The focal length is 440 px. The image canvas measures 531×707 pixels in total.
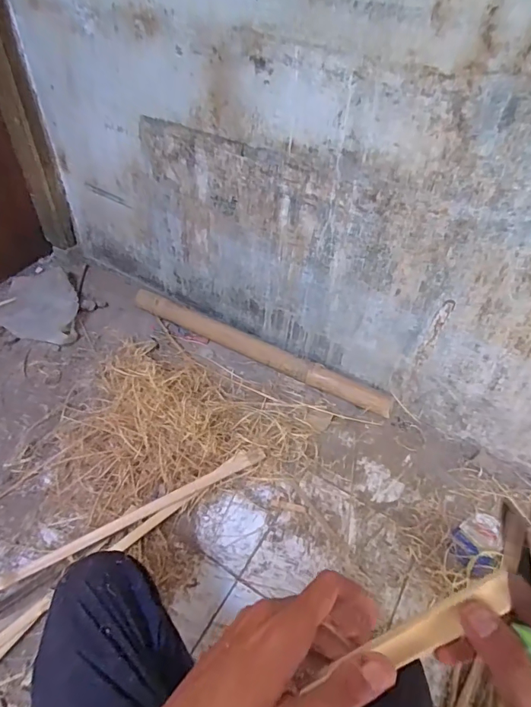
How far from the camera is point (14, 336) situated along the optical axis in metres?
1.375

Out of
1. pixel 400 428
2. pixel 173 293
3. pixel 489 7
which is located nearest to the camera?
pixel 489 7

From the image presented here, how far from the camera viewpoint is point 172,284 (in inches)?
58.60

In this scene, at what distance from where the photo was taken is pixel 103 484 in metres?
1.023

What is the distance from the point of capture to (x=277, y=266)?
117.4 cm

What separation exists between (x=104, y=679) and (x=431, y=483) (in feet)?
2.718

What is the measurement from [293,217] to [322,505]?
2.278 feet

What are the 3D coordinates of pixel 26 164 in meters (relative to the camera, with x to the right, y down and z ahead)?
(-0.789, -0.623, 1.448)

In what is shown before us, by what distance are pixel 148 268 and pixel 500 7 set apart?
3.857 ft

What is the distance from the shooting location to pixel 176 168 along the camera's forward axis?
1160 millimetres

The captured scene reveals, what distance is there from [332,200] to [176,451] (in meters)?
0.672

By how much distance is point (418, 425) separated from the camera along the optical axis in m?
1.215

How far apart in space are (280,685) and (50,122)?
1521 mm

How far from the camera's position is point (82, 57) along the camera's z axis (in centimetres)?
110.0

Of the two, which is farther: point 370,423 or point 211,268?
point 211,268

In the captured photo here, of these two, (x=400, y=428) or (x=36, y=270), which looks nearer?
(x=400, y=428)

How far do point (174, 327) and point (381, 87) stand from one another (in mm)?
925

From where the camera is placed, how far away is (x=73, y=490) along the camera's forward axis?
1026 mm

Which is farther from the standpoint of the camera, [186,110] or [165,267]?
[165,267]

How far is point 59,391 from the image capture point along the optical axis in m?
1.264

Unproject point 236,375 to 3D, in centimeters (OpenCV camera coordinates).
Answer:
(-8.5, 6.4, 130.4)

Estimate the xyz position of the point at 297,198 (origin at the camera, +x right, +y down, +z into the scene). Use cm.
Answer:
(7.5, -35.7, 101.2)

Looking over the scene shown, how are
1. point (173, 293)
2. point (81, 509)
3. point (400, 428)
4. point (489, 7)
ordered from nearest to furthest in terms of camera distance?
point (489, 7)
point (81, 509)
point (400, 428)
point (173, 293)
